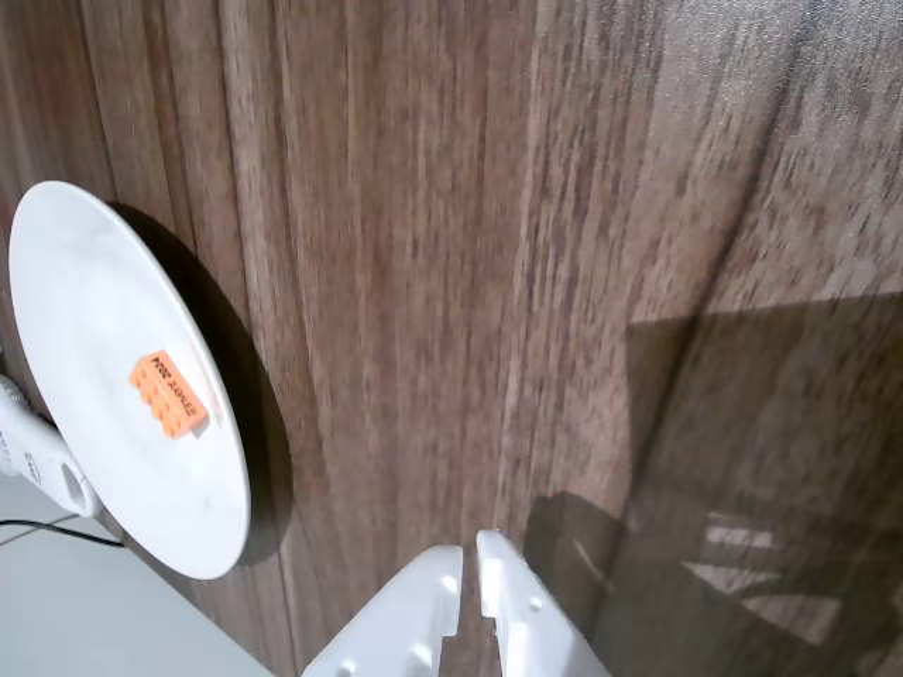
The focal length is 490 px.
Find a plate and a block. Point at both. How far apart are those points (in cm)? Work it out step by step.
Plate: pixel (83, 309), depth: about 28.2 cm
Block: pixel (167, 392), depth: about 22.8 cm
Gap in the image plane: about 8.7 cm
Depth gap = 28.2 - 22.8 = 5.4 cm
Straight-line distance = sqrt(gap in the image plane^2 + depth gap^2) = sqrt(8.7^2 + 5.4^2) = 10.2 cm
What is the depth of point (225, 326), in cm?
21.0
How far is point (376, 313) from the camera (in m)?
0.156
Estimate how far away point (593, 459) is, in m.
0.125
